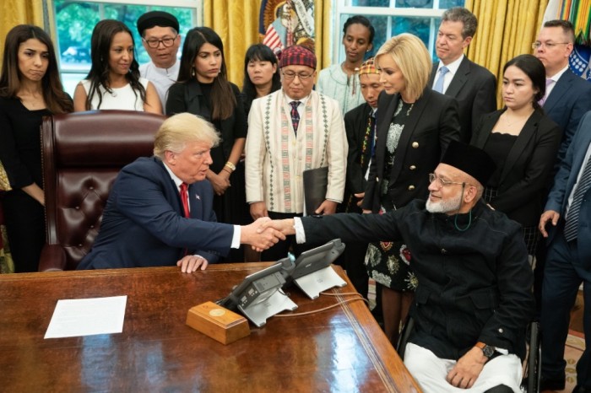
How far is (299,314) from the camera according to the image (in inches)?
69.4

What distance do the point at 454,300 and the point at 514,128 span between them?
43.8 inches

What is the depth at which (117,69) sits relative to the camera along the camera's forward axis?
3035mm

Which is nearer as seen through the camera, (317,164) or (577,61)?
(317,164)

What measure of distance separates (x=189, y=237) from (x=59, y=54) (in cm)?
308

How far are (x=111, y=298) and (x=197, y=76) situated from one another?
1.69m

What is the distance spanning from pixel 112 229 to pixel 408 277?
4.57 feet

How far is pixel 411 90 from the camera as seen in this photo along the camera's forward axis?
2572 millimetres

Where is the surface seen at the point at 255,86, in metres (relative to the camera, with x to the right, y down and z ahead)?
(-0.26, -0.72, 3.51)

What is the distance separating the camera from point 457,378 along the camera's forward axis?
1.87 m

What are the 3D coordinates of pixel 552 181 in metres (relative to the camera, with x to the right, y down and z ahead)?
(1.40, -0.08, 2.93)

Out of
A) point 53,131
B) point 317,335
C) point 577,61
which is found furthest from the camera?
point 577,61

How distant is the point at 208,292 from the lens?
1880 mm

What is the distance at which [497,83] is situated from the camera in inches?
185

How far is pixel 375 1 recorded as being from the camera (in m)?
4.89

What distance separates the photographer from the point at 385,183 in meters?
2.71

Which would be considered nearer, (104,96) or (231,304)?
(231,304)

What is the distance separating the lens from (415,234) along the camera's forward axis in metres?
2.13

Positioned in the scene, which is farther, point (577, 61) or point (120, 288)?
point (577, 61)

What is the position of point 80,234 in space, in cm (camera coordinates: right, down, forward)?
(-99, 18, 246)

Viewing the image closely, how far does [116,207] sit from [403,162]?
1351 mm

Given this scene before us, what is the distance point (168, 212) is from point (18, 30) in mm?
1457

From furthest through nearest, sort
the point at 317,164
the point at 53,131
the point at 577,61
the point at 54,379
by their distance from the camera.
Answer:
1. the point at 577,61
2. the point at 317,164
3. the point at 53,131
4. the point at 54,379
